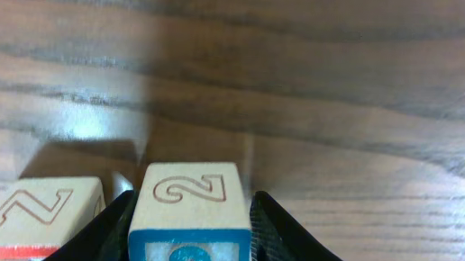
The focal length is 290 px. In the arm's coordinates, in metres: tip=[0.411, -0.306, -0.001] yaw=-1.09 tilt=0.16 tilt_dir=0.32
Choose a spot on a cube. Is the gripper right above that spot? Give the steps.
Cube: pixel (191, 222)
Where the gripper would land: (189, 206)
Offset right in the picture: about 0.000 m
Offset up in the picture: about 0.011 m (measured parallel to the ground, though from here the point appears below the landing spot)
Picture right, in the arm's axes = (cos(yaw), sin(yaw)) = (cos(-1.09), sin(-1.09)) = (0.462, -0.887)
Picture up, in the arm's axes = (-sin(yaw), cos(yaw)) = (0.887, 0.462)
Move = offset right * picture right + offset up * picture up = 0.000 * (0.462, -0.887) + 0.011 * (0.887, 0.462) = (0.010, 0.005) m
Target = tip + move = (0.411, -0.306) + (0.010, 0.005) = (0.421, -0.301) m
Length of the move = sqrt(0.010^2 + 0.005^2) = 0.011 m
Lined up (within 0.02 m)? 0.011 < 0.02, so yes
